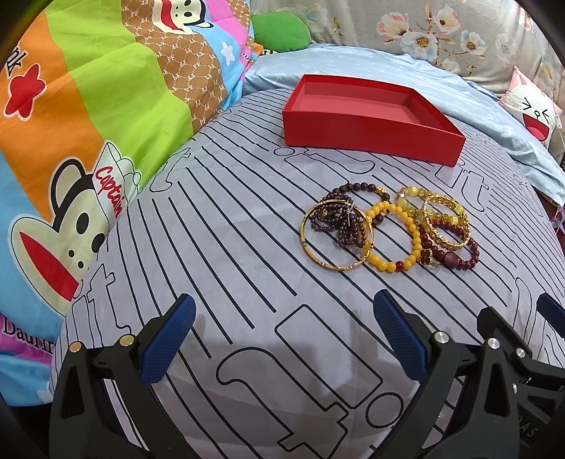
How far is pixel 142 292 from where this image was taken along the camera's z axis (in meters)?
0.150

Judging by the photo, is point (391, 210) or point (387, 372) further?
point (391, 210)

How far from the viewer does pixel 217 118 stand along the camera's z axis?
13.82 inches

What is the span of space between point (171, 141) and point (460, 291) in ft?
1.300

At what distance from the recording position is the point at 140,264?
0.167 metres

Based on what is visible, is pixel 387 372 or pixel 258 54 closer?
pixel 387 372

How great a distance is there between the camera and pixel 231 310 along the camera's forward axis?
0.142m

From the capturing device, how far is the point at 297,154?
9.79 inches

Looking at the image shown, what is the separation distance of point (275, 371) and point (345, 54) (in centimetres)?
109.2

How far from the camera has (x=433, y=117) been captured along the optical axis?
0.861 ft

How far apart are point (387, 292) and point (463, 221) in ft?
0.482

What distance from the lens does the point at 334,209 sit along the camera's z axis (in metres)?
0.175

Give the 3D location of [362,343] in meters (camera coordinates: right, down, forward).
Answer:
(0.052, 0.074, 0.120)

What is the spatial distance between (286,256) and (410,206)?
134mm

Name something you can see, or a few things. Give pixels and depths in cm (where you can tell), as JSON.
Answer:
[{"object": "empty red box", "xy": [367, 120], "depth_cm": 20.9}, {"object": "dark red bead bracelet", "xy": [456, 252]}, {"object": "gold chain bangle", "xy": [446, 226]}, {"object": "grey striped bed cover", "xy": [226, 247], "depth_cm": 17.6}, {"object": "colourful cartoon quilt", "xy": [88, 124]}, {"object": "yellow bead bracelet", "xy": [392, 237]}]

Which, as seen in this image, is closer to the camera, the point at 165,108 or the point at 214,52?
the point at 165,108

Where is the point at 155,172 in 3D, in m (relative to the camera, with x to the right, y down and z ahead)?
(-0.182, -0.081, 0.265)

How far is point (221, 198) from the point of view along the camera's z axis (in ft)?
0.694
